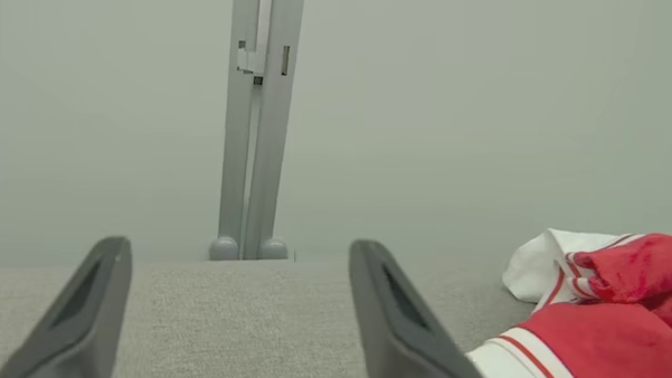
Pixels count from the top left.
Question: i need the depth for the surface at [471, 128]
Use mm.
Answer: 800 mm

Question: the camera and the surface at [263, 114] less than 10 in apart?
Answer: no

